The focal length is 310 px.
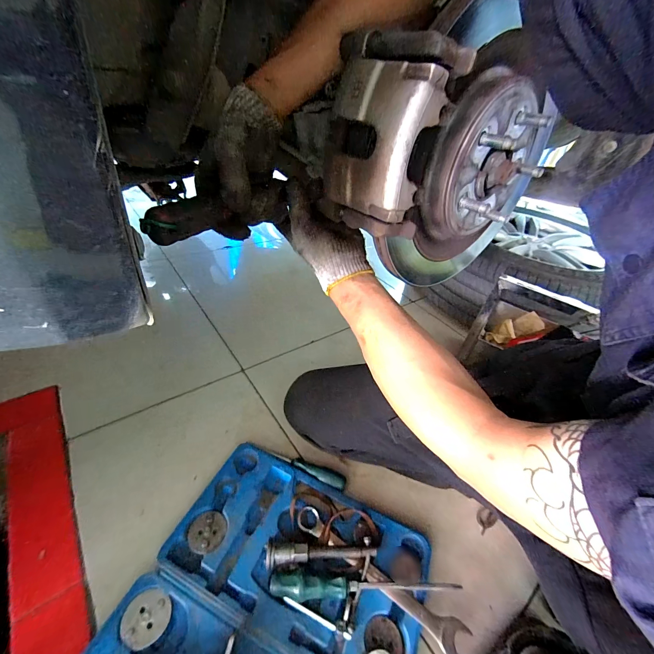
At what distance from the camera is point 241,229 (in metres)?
0.31

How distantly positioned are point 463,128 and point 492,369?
12.10 inches

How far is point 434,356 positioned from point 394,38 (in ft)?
0.90

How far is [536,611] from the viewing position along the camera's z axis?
1.388ft

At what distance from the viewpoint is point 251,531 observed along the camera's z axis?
0.45m

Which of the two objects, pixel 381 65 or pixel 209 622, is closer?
pixel 381 65

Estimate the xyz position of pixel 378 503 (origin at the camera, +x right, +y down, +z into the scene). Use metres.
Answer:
(0.087, 0.294, 0.512)

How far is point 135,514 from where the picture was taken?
46.5cm

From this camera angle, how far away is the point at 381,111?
9.98 inches

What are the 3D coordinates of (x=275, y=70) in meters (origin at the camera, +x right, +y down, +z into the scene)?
(-0.050, -0.249, 0.297)

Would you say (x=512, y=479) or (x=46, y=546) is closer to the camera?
(x=512, y=479)

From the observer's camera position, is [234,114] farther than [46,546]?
No

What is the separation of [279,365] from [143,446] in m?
0.30

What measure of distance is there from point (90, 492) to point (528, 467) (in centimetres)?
58.1

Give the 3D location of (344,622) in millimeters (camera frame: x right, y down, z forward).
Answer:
(21, 358, 372)

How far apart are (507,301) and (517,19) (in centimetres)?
60.9

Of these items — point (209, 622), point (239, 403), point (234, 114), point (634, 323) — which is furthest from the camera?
point (239, 403)

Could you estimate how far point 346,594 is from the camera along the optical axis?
38.8 cm

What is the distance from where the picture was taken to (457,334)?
0.89 metres

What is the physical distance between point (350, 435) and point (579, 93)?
45.7 cm

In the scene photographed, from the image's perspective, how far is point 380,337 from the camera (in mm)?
312

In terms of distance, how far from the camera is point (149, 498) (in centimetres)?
48.4

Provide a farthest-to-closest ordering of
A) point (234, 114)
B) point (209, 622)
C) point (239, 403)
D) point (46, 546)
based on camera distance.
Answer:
point (239, 403) → point (46, 546) → point (209, 622) → point (234, 114)
